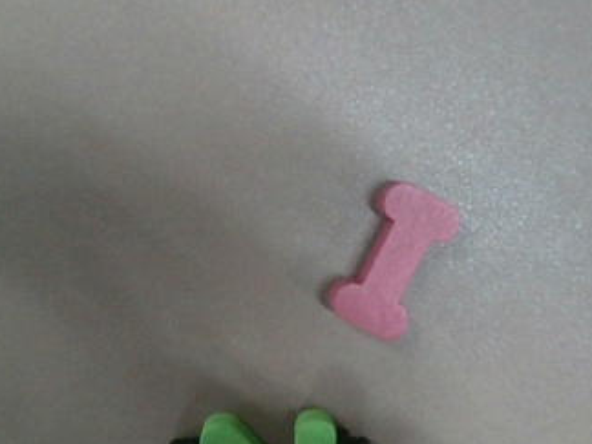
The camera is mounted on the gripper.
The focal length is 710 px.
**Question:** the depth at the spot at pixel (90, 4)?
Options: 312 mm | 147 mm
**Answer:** 147 mm

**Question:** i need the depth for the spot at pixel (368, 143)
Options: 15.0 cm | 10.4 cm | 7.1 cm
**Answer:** 15.0 cm

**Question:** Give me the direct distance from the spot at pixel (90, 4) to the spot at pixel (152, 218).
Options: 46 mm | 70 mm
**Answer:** 46 mm

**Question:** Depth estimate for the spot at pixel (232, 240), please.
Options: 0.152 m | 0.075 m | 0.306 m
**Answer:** 0.152 m

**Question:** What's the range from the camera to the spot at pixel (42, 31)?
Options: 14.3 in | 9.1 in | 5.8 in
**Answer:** 5.8 in

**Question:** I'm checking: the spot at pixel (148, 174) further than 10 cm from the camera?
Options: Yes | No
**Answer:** Yes

